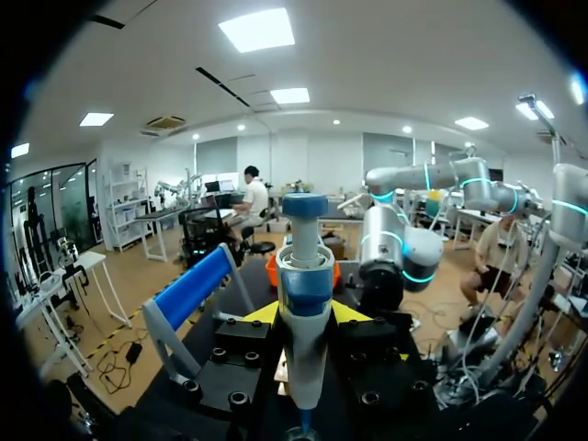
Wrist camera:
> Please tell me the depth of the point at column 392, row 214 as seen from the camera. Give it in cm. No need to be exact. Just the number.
44
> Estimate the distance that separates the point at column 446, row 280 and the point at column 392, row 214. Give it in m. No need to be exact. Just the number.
2.41
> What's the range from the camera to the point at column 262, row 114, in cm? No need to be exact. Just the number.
349
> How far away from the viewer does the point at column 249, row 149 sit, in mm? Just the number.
5359
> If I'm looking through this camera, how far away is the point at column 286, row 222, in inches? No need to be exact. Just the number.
159
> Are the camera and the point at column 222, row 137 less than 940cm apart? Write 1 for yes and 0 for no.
1
